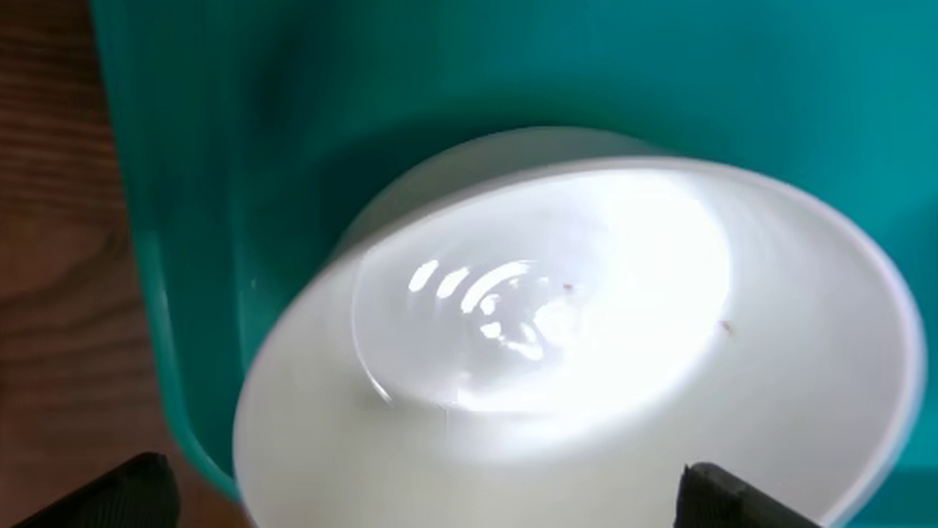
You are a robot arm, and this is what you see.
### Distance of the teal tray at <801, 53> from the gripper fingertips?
10.9 cm

